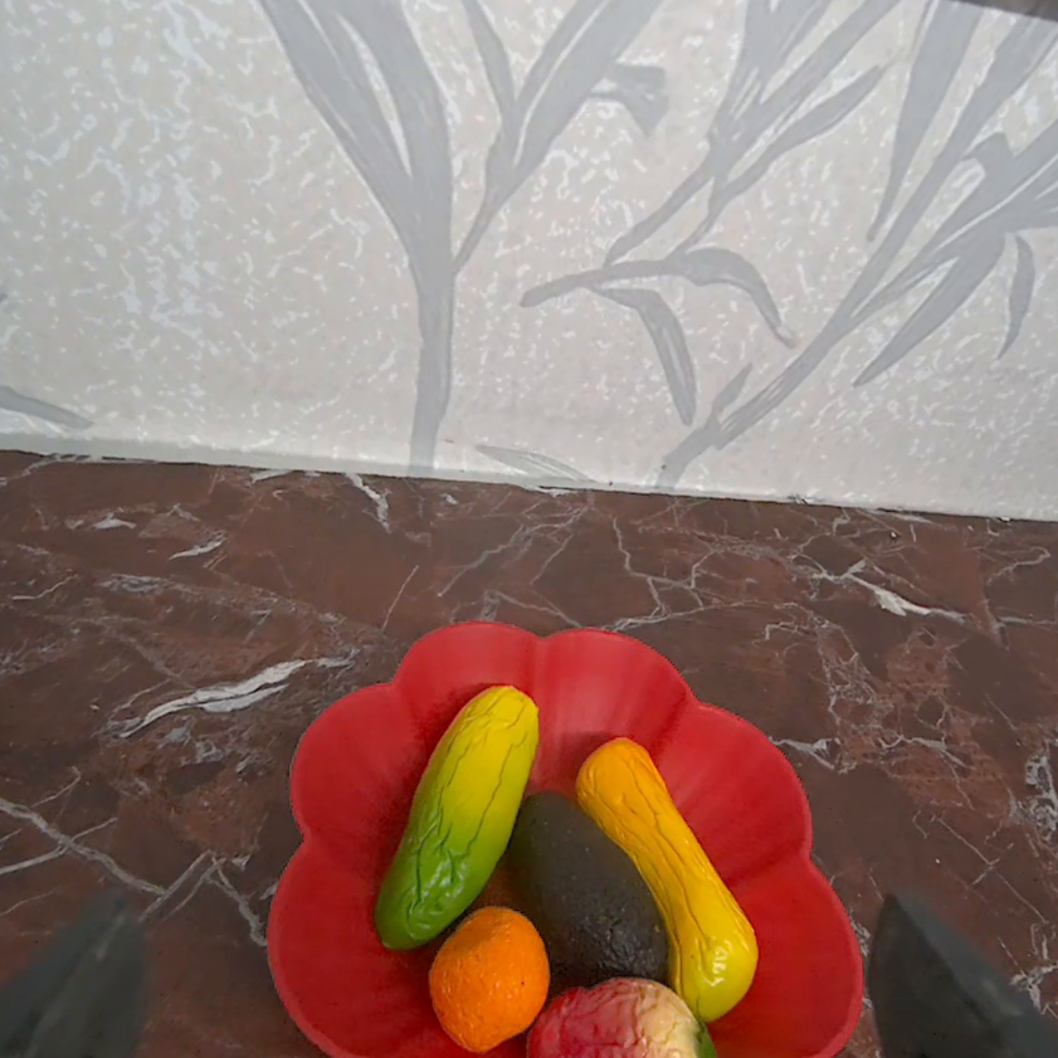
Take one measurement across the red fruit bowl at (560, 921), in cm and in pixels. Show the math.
True size ≈ 24.7 cm
Edge pixels: (269, 921), (849, 921)
Apparent size = 849 - 269 = 580 px
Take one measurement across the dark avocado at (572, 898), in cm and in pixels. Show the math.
True size ≈ 5.1 cm
Edge pixels: (528, 916), (637, 872)
Apparent size = √((637 - 528)² + (916 - 872)²) = 118 px
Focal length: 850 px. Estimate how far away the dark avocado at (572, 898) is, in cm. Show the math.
Depth = focal length · true size / apparent size = 850 · 5.1 / 118 = 36.7 cm
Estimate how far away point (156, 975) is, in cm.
35.5
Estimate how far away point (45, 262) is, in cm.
55.2
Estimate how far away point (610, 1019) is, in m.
0.32
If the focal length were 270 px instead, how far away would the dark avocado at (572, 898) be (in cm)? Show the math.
Depth = focal length · true size / apparent size = 270 · 5.1 / 118 = 11.7 cm
